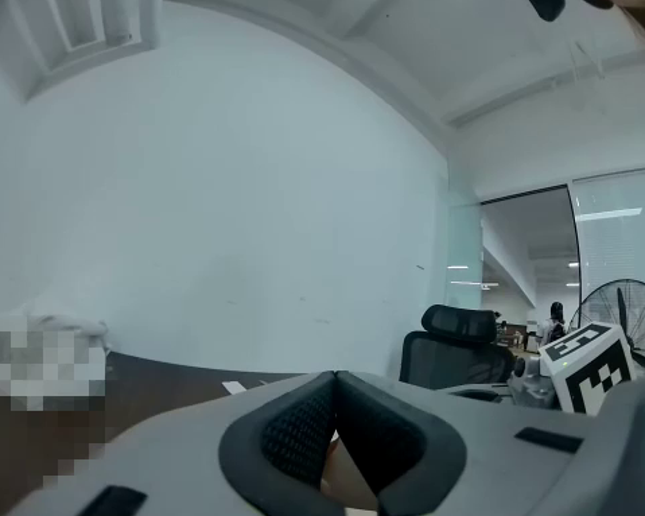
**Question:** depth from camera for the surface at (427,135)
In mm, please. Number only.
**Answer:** 2120

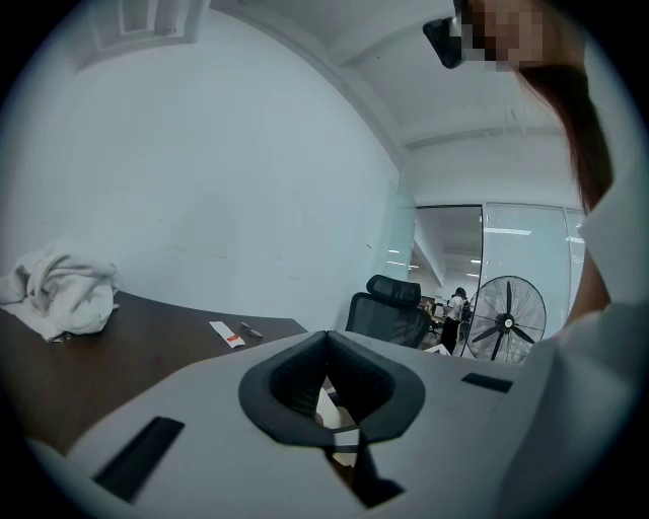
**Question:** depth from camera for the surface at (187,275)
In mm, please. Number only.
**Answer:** 530

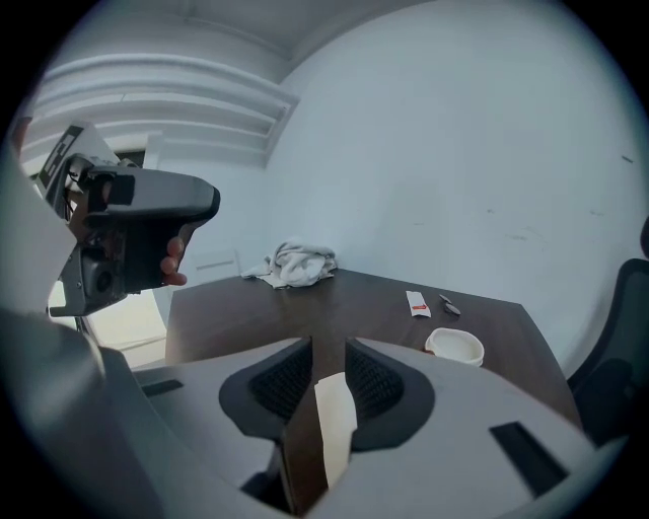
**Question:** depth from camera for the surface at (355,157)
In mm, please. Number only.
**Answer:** 752

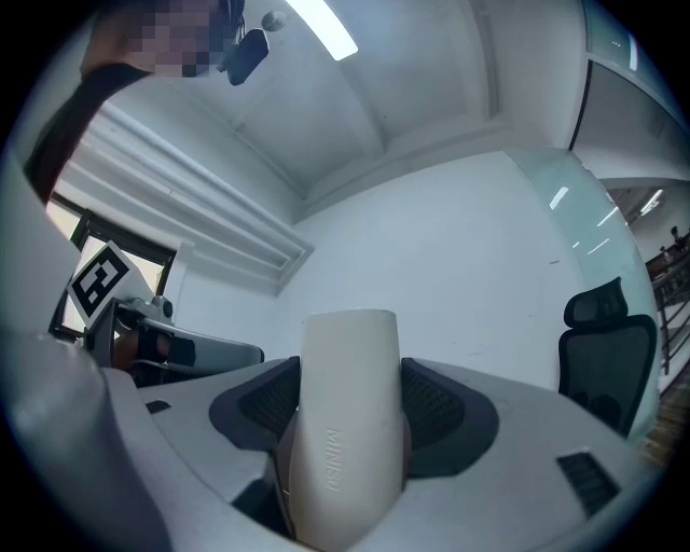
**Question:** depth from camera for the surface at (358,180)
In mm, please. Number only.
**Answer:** 2108

